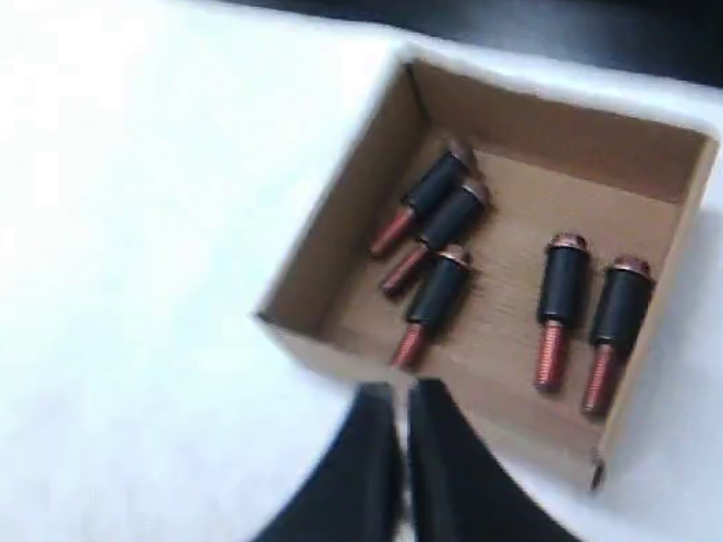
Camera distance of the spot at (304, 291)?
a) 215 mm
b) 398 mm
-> b
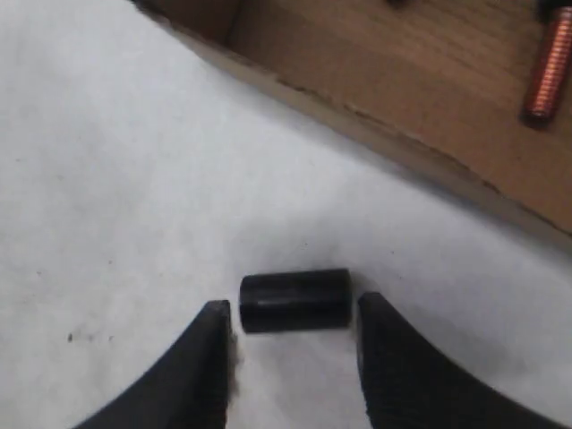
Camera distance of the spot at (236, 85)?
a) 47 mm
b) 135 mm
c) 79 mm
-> b
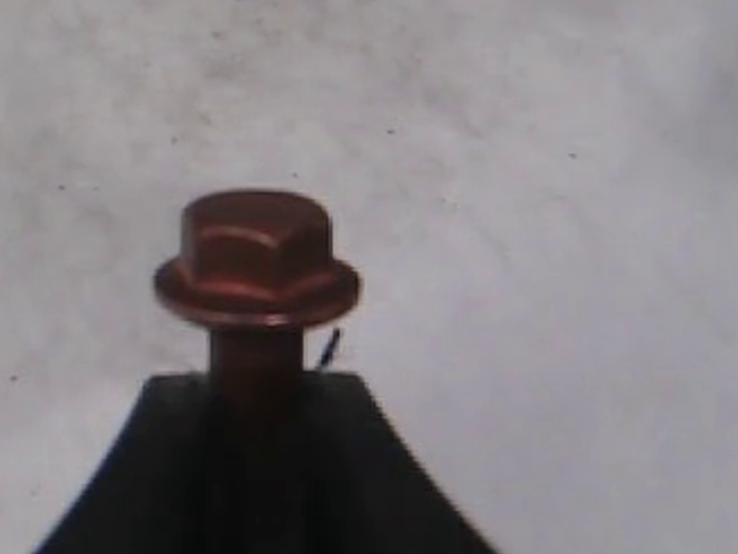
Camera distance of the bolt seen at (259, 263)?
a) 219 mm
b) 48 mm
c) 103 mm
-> c
